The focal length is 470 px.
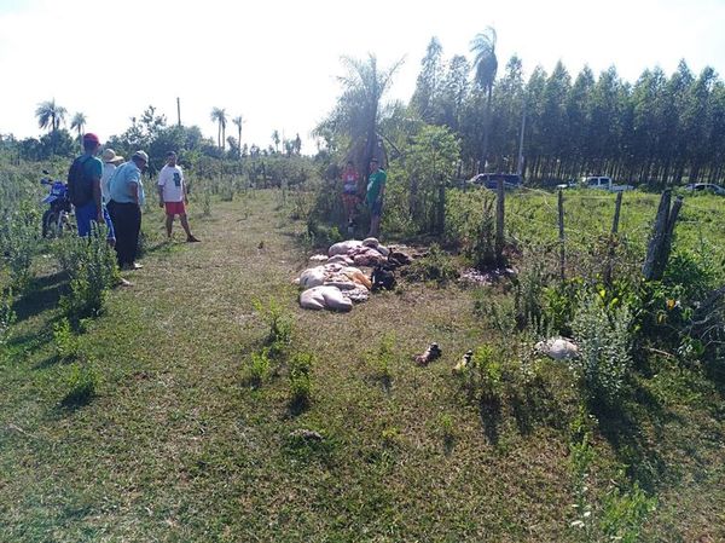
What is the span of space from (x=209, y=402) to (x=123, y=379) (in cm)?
81

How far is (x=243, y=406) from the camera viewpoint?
3.36 metres

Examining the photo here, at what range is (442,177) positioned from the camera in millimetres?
10156

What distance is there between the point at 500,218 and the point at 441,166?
11.2 ft

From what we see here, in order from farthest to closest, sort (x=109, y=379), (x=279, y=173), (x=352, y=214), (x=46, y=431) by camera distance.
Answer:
1. (x=279, y=173)
2. (x=352, y=214)
3. (x=109, y=379)
4. (x=46, y=431)

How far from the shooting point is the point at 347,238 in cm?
966

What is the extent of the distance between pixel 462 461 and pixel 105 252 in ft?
14.1

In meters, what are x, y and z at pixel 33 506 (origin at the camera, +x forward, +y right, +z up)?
(2.40, -1.70, -1.21)

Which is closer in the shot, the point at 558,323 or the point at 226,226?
the point at 558,323

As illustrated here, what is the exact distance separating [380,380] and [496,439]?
1042 millimetres

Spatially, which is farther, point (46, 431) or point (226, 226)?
point (226, 226)

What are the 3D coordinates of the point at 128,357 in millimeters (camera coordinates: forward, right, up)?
(4020, -2019, -741)

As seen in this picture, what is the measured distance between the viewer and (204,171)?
23.5 meters

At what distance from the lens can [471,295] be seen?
19.8 feet

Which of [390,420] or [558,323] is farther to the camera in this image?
[558,323]

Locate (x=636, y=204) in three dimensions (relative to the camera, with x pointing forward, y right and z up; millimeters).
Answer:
(15742, 9258, 2248)

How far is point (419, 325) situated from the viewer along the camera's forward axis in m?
5.05

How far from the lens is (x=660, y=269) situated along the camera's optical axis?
15.4 feet

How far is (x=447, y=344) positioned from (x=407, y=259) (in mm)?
2786

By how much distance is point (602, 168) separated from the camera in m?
40.6

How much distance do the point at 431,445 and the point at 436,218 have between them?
697 cm

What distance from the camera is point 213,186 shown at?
18438 mm

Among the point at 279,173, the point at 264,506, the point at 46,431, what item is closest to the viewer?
the point at 264,506
